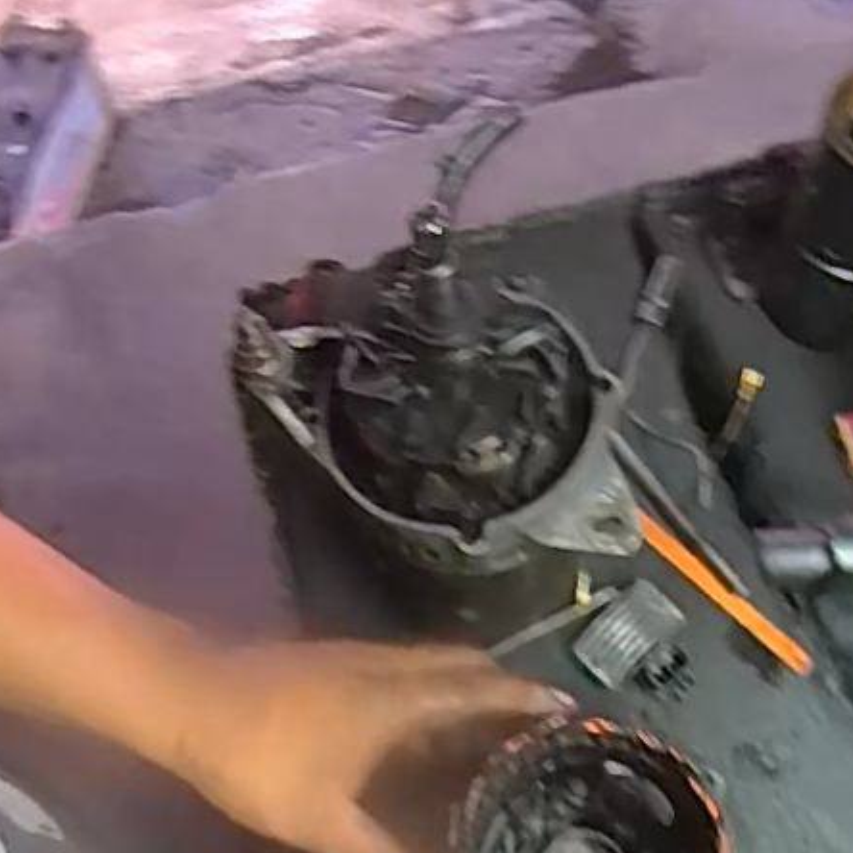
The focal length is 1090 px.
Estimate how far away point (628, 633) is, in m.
0.609
